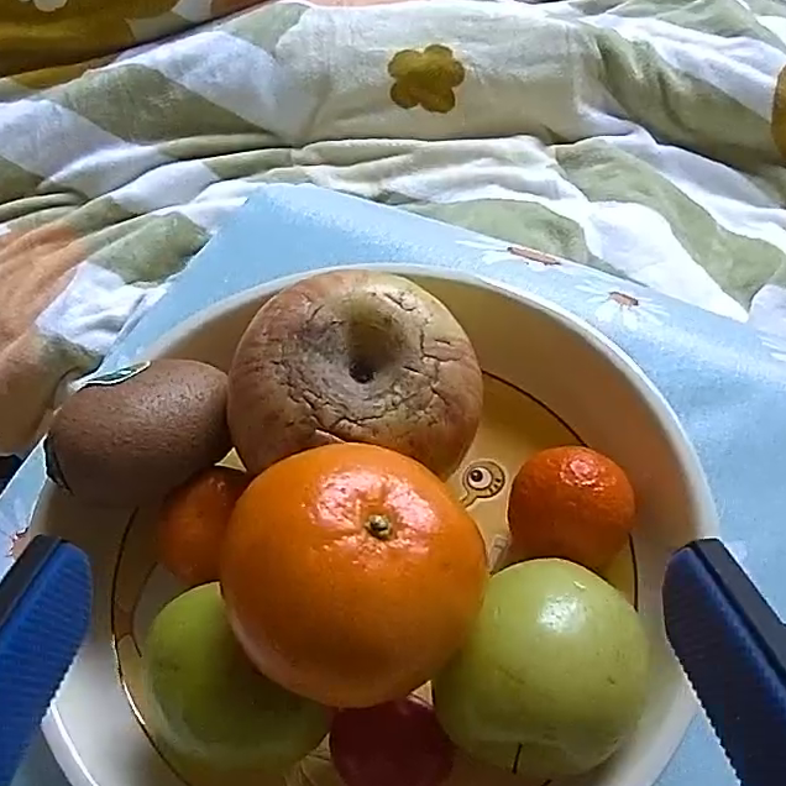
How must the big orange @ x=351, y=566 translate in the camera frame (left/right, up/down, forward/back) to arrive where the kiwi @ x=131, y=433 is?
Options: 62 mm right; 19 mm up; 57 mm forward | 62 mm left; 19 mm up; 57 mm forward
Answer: 62 mm left; 19 mm up; 57 mm forward
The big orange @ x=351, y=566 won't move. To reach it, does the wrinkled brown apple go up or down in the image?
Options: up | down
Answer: down
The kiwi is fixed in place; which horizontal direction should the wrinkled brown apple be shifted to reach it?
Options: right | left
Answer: left
